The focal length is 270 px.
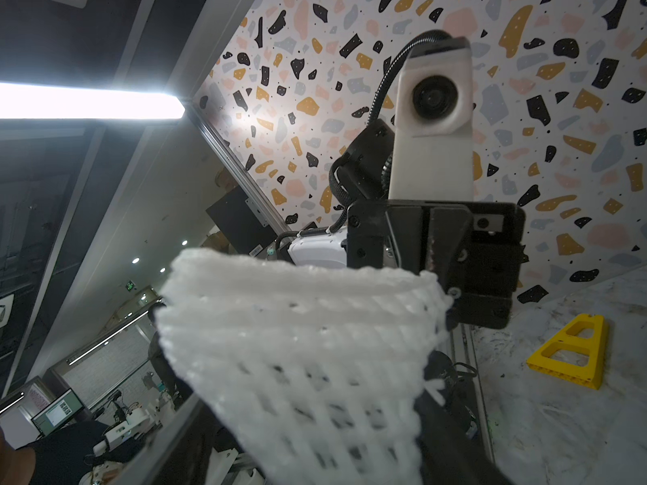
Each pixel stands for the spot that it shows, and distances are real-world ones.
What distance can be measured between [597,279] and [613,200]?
0.159 metres

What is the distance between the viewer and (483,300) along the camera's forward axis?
158 millimetres

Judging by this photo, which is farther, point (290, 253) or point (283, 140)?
point (283, 140)

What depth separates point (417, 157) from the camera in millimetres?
158

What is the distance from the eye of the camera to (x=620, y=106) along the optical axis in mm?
515

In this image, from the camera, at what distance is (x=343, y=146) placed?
2.339 feet

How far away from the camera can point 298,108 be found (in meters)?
0.718

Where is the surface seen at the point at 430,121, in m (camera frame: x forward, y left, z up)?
(0.139, -0.053, 0.057)

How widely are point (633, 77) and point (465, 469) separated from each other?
736 mm

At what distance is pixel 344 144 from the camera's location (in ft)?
2.329

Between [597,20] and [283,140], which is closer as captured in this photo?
[597,20]

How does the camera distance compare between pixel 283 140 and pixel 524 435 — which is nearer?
pixel 524 435

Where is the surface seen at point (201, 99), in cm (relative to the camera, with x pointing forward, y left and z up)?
(79.2, 36.4, 39.8)

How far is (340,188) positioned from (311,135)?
0.522 m

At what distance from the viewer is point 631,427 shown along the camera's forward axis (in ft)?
1.157

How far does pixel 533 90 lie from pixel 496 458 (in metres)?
0.611

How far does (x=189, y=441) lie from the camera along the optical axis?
2.96 inches
